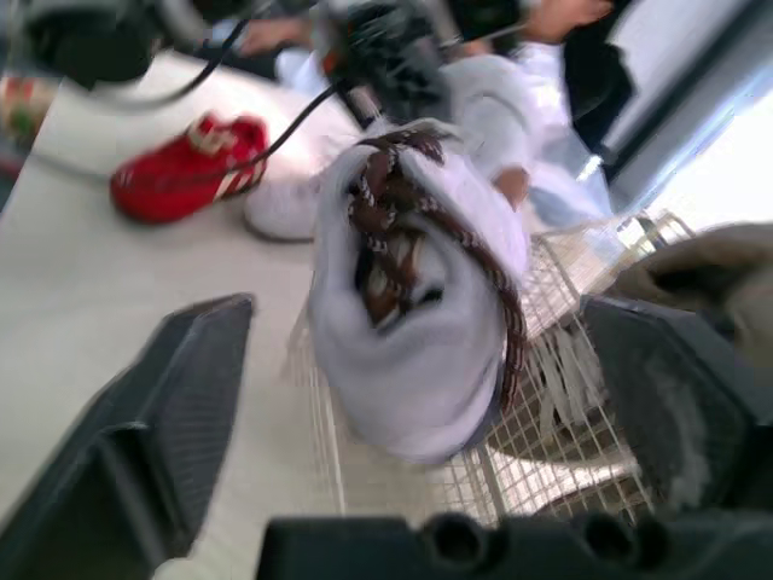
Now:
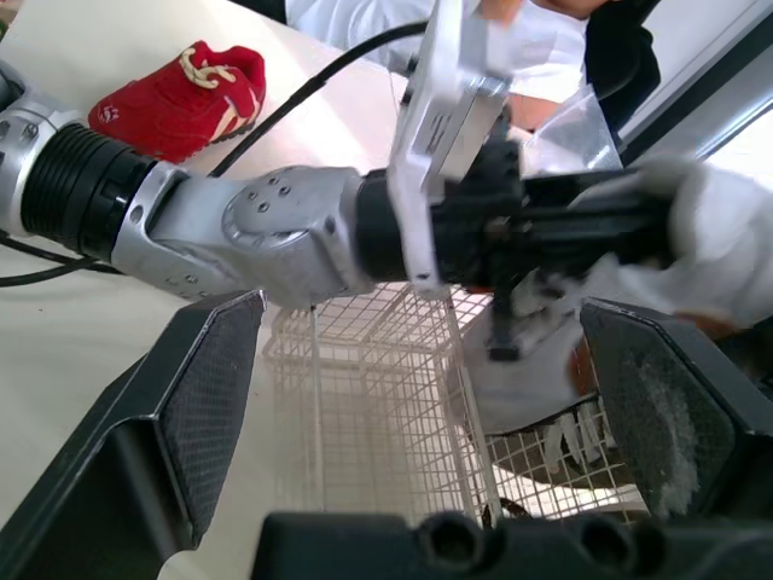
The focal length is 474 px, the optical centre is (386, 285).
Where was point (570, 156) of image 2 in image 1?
[561, 173]
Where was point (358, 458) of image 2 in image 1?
[376, 460]
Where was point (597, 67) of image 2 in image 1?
[580, 83]
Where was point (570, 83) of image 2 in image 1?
[558, 106]
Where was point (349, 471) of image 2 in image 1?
[368, 472]
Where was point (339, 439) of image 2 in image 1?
[358, 443]
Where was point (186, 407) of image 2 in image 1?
on the gripper
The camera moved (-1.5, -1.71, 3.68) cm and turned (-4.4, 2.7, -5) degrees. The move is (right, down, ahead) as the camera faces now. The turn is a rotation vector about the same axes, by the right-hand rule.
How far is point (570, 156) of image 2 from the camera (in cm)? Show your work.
In image 1: (561, 173)
Lens distortion: small
Corrected for the turn = (561, 173) rotated by (4.4, -2.7, 5) degrees = (550, 151)
Parallax in x = 550 - 570 = -20 px
Pixels from centre = 550 - 386 = 164 px
Depth = (focal length × move right - pixels from centre × move ahead) / parallax = (474 × (-1.5) - 164 × 3.68) / (-20) = (-711 - 603.52) / (-20) = -1314.52 / (-20) = 65.7 cm
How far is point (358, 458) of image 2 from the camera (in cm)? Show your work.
In image 1: (376, 460)
Lens distortion: small
Corrected for the turn = (376, 460) rotated by (4.4, -2.7, 5) degrees = (341, 418)
Parallax in y = 418 - 458 = -40 px
Pixels from centre = 418 - 285 = 133 px
Depth = (focal length × move down - pixels from centre × move ahead) / parallax = (474 × (-1.71) - 133 × 3.68) / (-40) = (-810.54 - 489.44) / (-40) = -1299.98 / (-40) = 32.5 cm
